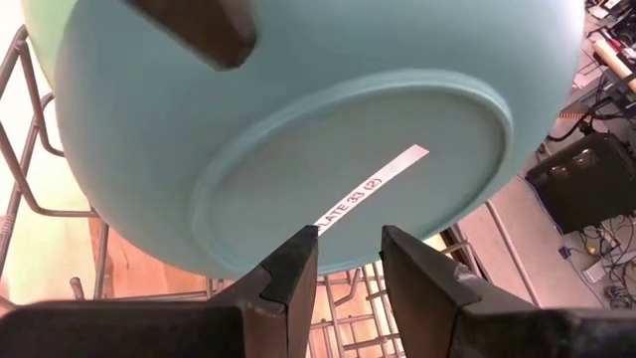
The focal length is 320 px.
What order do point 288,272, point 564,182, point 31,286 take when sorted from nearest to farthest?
point 288,272 → point 31,286 → point 564,182

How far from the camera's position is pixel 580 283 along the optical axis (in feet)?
6.144

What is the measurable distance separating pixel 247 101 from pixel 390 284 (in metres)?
0.066

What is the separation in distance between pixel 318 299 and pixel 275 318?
254 mm

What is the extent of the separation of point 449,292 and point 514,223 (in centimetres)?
216.2

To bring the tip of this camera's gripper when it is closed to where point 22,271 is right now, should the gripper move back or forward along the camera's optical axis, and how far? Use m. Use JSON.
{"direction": "forward", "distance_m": 0.104}

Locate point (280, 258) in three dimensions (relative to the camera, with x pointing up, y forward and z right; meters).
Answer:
(-0.019, 0.078, -0.010)

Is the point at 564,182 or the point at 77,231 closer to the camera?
the point at 77,231

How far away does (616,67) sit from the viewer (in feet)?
5.522

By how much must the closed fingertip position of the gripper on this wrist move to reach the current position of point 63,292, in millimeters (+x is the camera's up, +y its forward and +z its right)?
(-58, 108, -187)

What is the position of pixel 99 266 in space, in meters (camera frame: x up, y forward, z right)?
(-0.063, 0.233, -0.162)

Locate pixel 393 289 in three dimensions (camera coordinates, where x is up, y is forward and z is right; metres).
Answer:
(-0.031, 0.091, 0.021)

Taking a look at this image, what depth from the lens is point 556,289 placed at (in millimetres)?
1756

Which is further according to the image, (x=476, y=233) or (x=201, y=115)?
(x=476, y=233)

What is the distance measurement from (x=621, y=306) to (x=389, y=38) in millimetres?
2691

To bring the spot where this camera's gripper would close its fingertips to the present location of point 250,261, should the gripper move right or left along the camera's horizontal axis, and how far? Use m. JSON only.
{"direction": "left", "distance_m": 0.043}

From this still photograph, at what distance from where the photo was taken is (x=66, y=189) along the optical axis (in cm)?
24.9

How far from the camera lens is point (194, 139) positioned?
0.314 ft

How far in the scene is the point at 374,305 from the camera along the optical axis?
1.011 ft

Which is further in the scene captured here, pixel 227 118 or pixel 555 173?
pixel 555 173

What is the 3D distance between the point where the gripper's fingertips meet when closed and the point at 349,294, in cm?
21.4

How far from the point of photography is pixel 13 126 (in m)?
0.255

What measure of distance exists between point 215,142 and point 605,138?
97.65 inches

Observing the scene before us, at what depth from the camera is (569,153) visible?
2013 millimetres

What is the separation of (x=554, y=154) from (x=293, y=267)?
254.7cm

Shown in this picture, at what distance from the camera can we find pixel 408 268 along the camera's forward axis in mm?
78

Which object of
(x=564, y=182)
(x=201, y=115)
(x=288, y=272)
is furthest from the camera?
(x=564, y=182)
